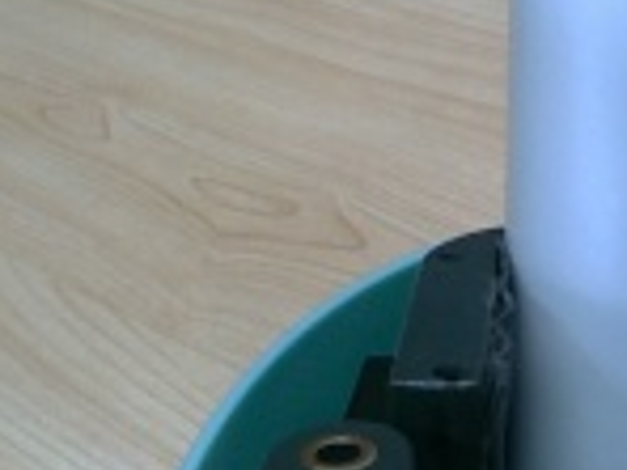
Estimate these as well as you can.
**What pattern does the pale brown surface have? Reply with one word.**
Woodgrain

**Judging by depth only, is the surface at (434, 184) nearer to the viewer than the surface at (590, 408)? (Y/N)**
N

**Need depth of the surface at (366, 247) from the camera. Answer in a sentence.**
Measured from the camera, the surface at (366, 247) is 0.253 m away.

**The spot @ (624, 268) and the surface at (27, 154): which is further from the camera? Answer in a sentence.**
Of the spot @ (624, 268) and the surface at (27, 154), the one farther from the camera is the surface at (27, 154).

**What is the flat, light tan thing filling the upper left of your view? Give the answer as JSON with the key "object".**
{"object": "wood-look surface"}

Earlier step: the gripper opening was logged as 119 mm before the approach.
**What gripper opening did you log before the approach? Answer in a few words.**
119 mm

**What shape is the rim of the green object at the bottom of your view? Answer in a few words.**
Curved, like a circular arc

